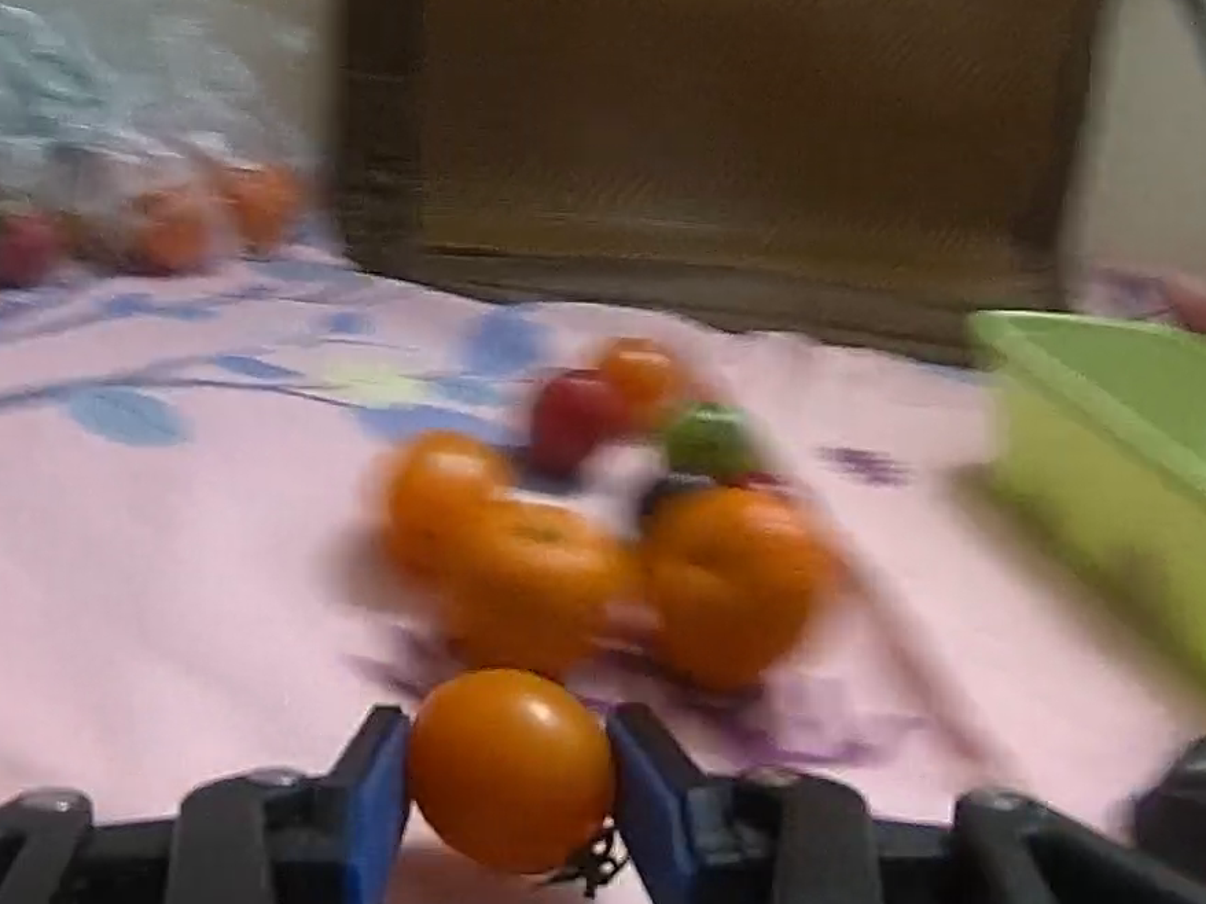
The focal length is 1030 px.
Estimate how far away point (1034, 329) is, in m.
0.326
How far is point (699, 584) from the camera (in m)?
0.198
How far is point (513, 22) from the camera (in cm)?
40.7
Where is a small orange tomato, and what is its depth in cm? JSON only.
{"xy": [514, 768], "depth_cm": 13.3}
